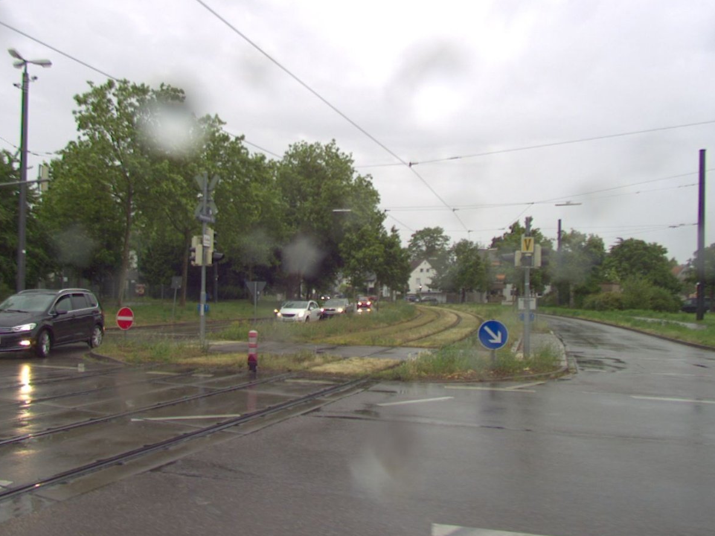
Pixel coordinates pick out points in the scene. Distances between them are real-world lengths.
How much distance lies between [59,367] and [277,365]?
481 cm

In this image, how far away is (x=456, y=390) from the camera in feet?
40.7

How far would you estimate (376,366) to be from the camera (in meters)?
14.1

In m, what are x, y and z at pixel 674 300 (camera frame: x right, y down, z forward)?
(31.21, 3.26, 64.37)

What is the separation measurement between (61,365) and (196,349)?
523 centimetres

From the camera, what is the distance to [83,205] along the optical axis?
35980 millimetres

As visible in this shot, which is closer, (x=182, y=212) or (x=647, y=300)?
(x=182, y=212)

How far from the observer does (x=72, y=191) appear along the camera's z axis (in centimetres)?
2957

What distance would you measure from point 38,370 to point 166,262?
145ft

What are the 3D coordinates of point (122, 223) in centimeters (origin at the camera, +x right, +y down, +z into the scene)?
(-1431, -268, 3535)

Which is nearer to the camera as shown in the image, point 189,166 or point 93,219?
point 189,166

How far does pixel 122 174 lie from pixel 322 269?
39.8 meters

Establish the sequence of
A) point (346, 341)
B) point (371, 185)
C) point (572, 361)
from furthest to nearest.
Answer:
1. point (371, 185)
2. point (346, 341)
3. point (572, 361)

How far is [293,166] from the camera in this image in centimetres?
6162

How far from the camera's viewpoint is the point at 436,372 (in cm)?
1252

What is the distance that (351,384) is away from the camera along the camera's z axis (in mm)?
11137

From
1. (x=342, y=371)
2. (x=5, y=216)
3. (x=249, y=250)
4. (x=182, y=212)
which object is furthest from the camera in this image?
(x=249, y=250)

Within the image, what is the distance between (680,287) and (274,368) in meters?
64.2

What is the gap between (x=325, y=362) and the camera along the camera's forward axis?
577 inches

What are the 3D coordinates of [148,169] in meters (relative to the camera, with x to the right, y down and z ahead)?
(-10.79, -4.97, 30.16)

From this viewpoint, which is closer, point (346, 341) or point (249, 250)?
point (346, 341)

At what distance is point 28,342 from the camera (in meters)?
13.7

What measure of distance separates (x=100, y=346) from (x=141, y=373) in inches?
142
